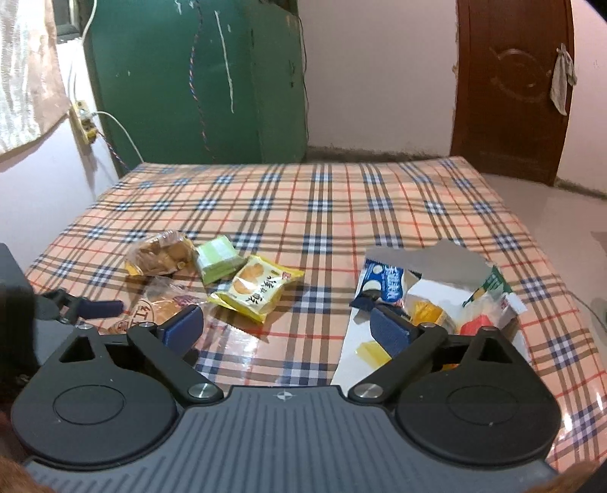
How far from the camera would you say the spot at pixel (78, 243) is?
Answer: Close to 39.2 cm.
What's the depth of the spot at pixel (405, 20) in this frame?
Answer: It's roughly 100.2 cm from the lens.
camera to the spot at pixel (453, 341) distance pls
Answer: Approximately 7.3 cm.
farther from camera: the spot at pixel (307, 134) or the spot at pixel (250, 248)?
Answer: I'd go with the spot at pixel (307, 134).
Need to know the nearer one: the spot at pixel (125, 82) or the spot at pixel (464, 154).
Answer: It looks like the spot at pixel (125, 82) is nearer.
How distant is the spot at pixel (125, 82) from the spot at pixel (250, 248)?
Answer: Estimated: 76.2 cm.
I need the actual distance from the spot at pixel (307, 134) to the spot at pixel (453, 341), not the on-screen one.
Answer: Close to 148.8 cm.
